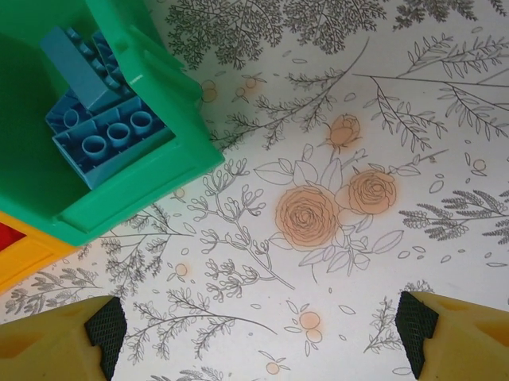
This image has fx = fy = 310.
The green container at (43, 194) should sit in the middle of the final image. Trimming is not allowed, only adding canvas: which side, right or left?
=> left
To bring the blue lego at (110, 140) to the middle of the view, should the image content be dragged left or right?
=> right
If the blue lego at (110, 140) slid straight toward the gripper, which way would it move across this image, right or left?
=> right
